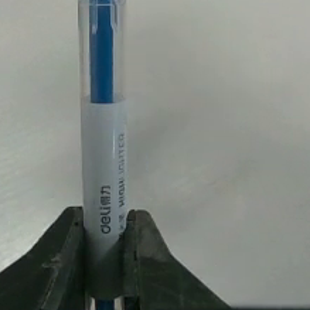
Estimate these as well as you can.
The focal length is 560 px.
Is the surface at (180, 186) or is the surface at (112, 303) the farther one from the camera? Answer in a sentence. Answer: I'd go with the surface at (180, 186).
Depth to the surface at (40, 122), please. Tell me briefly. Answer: Approximately 34.6cm.
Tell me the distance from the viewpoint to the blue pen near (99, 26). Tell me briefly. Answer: 11.9cm or so.
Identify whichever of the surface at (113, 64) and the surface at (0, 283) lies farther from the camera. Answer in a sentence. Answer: The farther one is the surface at (113, 64).
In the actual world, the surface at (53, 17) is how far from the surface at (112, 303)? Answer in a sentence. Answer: They're about 28.6cm apart.
